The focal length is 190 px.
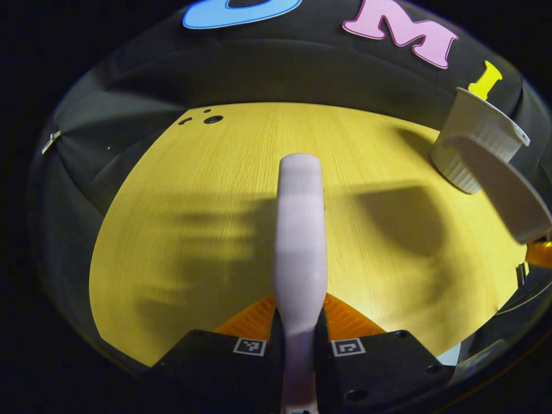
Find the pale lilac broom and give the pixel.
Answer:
[300, 230]

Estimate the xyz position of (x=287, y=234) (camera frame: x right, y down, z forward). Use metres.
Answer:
(0.007, 0.020, 0.116)

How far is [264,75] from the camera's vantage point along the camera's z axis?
38.4 cm

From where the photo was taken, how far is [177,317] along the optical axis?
15.4 centimetres

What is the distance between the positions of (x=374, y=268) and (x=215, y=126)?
0.458 metres

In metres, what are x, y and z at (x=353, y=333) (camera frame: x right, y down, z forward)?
(0.040, 0.079, 0.072)

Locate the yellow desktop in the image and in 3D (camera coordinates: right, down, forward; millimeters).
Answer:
[192,241], at (-108, 49, 215)

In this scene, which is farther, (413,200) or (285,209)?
(413,200)

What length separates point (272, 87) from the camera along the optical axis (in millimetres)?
425

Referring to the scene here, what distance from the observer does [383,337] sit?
0.056 meters

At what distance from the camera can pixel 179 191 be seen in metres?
0.267

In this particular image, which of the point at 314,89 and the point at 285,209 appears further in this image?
the point at 314,89

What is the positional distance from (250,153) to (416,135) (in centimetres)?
49.9

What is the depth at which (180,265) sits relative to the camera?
0.194 meters

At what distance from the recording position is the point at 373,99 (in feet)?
1.389

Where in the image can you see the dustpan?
(499, 190)

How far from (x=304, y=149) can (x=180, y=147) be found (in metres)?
0.266

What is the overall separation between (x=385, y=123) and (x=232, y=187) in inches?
19.17

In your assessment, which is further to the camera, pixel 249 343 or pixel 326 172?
pixel 326 172

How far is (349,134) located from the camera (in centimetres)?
37.1

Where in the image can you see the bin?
(476, 144)
